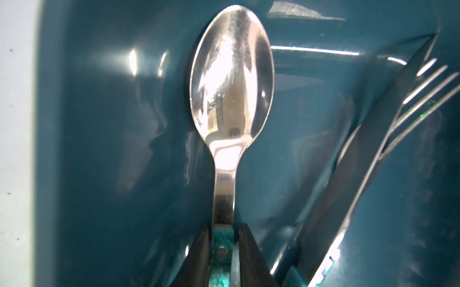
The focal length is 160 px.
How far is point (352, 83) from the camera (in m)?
0.086
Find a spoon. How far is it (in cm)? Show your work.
Location: (232, 76)
Endpoints: (192, 116), (266, 118)
Size in the image = sqrt((266 - 192)**2 + (118 - 116)**2) = 74 px
Physical size ~ 3.7 cm
Distance = focal length * physical size / size in the image = 160 * 3.7 / 74 = 8.0 cm
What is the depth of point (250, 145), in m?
0.092
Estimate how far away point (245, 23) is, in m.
0.073
